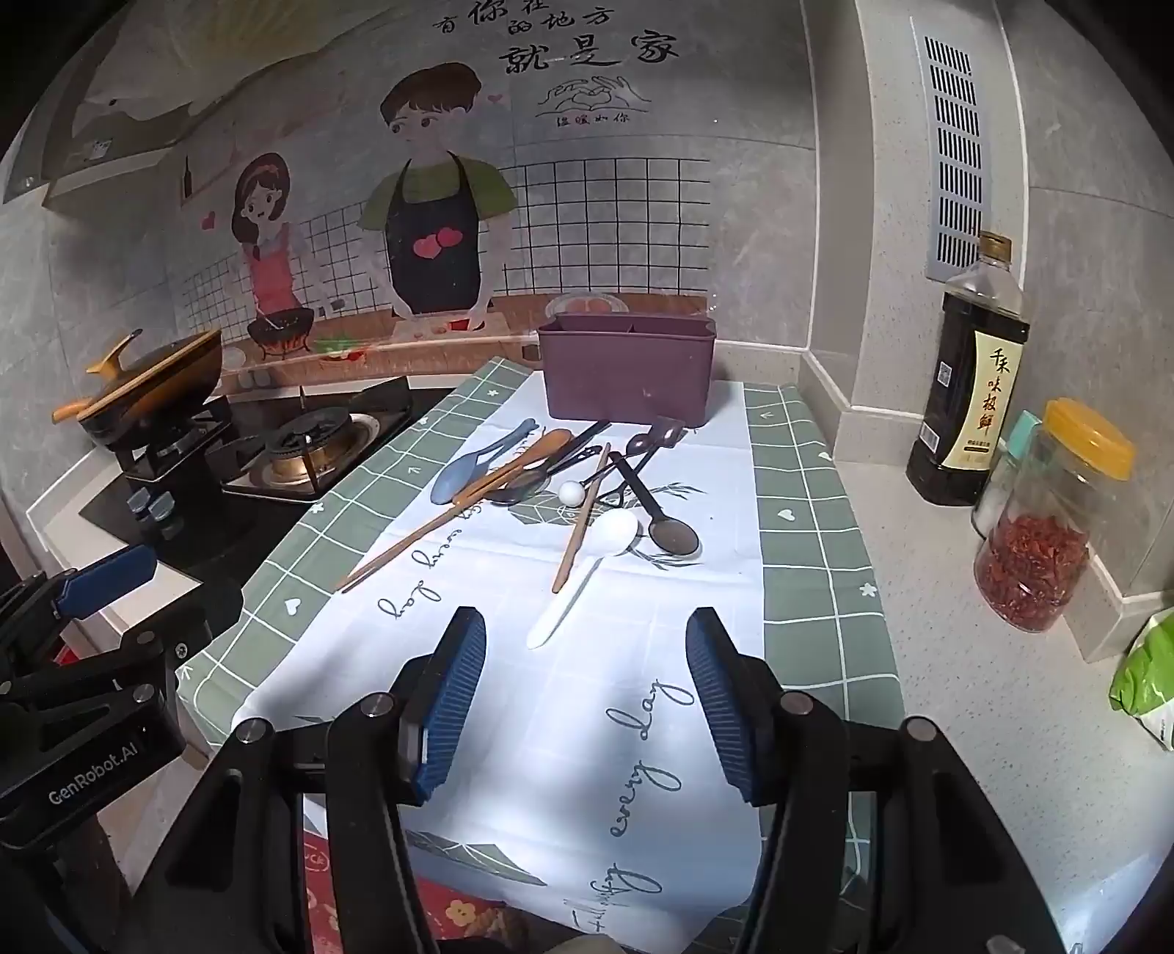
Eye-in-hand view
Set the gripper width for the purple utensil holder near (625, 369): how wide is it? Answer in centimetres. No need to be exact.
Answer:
18
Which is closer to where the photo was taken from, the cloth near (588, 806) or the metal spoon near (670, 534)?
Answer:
cloth
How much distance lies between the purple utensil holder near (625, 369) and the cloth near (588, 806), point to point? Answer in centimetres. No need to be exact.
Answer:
40
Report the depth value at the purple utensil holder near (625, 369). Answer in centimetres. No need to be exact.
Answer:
46
